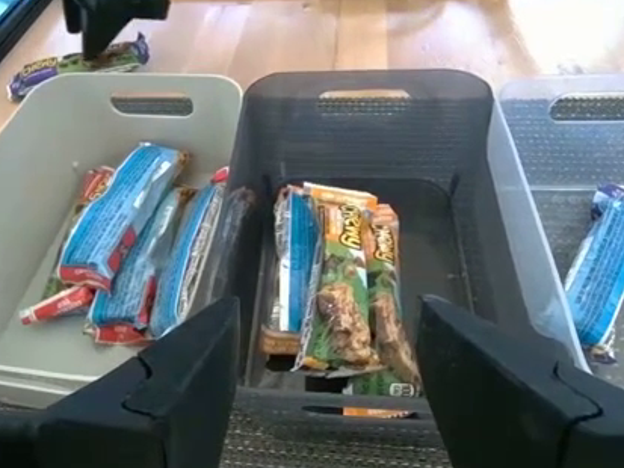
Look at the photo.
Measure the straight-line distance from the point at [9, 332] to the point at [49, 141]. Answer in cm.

12.6cm

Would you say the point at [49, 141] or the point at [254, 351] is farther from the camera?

The point at [49, 141]

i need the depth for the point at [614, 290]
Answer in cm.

27.3cm

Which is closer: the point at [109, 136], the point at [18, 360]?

The point at [18, 360]

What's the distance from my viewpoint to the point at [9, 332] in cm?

27.1cm

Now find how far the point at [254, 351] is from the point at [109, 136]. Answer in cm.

18.6cm

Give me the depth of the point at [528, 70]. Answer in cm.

43.3cm

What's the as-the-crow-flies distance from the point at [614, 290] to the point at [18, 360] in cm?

33.1cm

